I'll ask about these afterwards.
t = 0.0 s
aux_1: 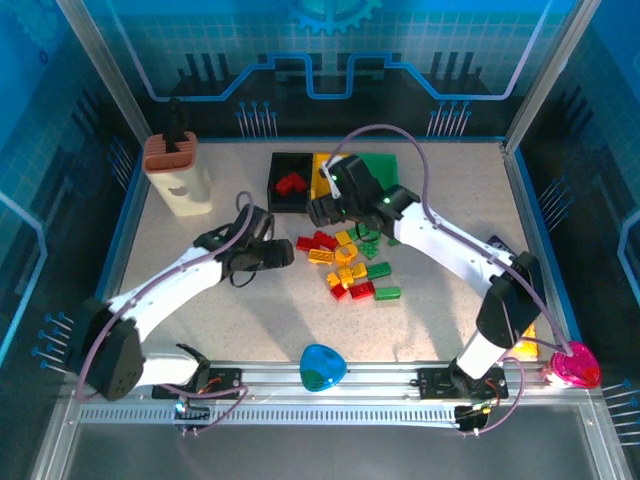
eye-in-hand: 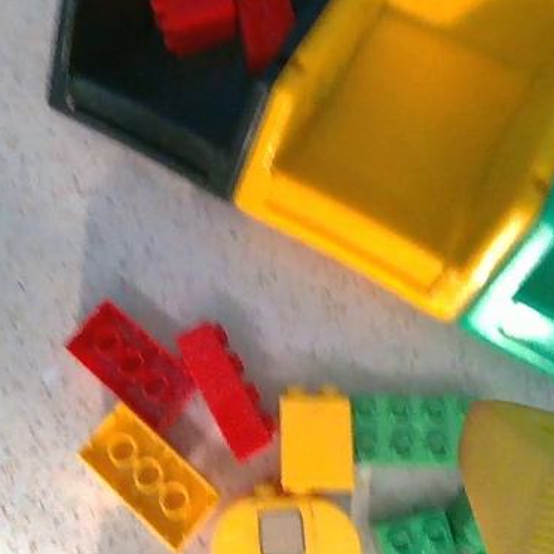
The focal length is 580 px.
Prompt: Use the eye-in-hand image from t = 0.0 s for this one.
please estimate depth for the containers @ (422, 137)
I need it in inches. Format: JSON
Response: {"result_in": 13.1}

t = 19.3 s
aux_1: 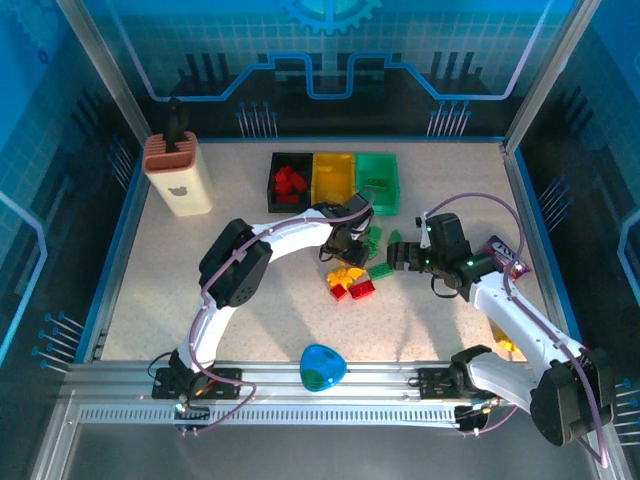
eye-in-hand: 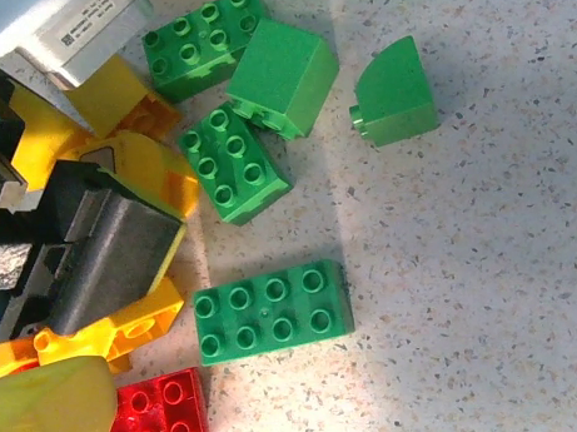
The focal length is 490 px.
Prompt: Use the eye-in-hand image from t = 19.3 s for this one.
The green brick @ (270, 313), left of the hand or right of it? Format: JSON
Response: {"result": "left"}

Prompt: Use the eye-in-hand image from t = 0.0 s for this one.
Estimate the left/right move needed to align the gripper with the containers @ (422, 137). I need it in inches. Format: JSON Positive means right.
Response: {"right_in": 4.7}

